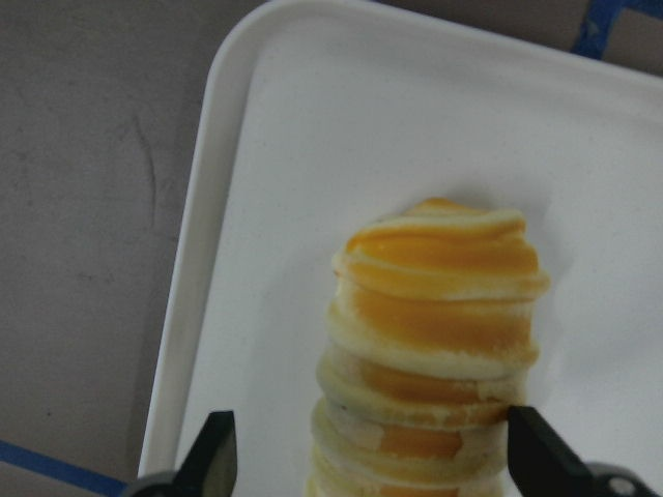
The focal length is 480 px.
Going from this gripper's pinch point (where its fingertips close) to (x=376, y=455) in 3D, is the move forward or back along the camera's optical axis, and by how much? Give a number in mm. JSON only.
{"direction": "back", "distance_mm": 23}

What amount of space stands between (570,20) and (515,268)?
0.08 meters

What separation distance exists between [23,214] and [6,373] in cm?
6.9

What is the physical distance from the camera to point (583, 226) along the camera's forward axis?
16.1 cm

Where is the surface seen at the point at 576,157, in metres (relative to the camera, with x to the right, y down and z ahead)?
(0.079, -0.029, 0.156)

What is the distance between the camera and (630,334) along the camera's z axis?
16.9 cm

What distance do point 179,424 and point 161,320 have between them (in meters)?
0.04

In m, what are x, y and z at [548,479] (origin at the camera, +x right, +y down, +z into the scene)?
(0.053, 0.057, 0.119)

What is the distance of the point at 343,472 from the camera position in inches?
5.66

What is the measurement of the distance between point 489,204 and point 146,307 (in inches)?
5.16

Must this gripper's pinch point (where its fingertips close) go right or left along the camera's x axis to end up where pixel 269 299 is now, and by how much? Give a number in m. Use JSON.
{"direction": "left", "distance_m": 0.035}

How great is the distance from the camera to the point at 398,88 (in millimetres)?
155

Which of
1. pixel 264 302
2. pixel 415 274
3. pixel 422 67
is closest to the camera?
pixel 415 274

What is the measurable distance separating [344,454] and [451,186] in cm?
9.1

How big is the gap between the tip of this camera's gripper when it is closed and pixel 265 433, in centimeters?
5.2

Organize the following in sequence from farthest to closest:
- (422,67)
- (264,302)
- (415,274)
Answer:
1. (264,302)
2. (422,67)
3. (415,274)

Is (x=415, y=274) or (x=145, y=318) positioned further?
(x=145, y=318)

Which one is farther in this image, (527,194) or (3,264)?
(3,264)

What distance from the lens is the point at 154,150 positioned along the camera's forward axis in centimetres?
16.9

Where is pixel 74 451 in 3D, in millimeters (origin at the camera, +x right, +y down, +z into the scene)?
(-110, 87, 204)

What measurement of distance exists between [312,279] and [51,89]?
0.11 meters

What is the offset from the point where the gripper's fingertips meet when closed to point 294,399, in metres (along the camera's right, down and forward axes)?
(-0.027, 0.001, 0.026)

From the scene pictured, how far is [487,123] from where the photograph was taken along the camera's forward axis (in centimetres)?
15.6

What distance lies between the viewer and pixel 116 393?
0.20 metres

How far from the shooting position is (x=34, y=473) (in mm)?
208

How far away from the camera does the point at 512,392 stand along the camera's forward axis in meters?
0.14

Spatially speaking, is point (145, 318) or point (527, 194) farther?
point (145, 318)
